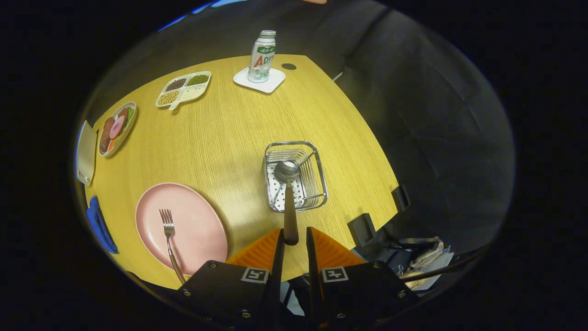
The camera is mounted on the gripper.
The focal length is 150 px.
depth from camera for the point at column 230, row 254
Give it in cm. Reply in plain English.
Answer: The camera is separated from the point at column 230, row 254 by 20.8 cm.
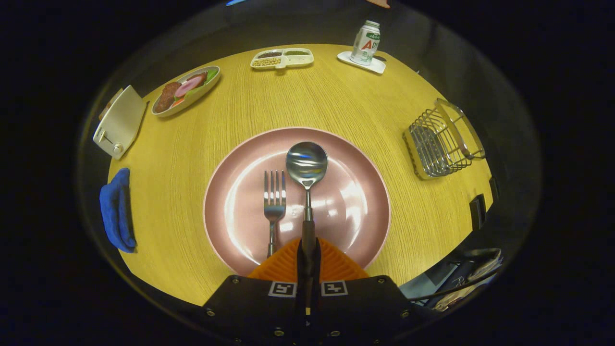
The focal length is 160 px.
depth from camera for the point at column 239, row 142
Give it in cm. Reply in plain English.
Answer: The camera is separated from the point at column 239, row 142 by 19.7 cm.
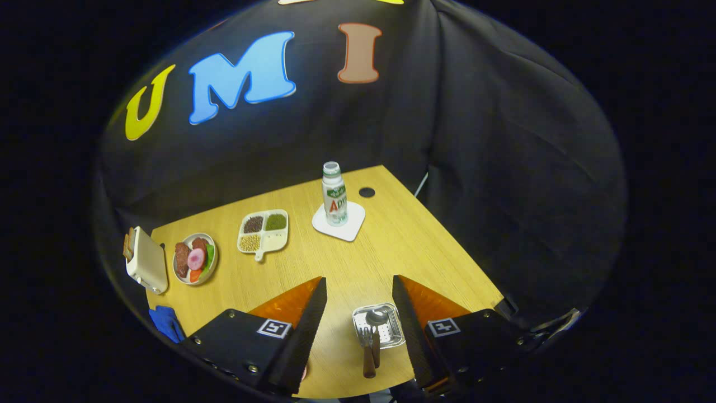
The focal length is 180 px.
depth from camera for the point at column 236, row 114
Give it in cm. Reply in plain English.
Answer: The camera is separated from the point at column 236, row 114 by 37.1 cm.
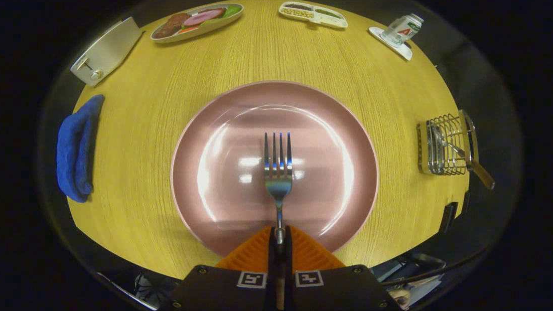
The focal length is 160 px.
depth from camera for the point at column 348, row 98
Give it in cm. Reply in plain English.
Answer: The camera is separated from the point at column 348, row 98 by 19.4 cm.
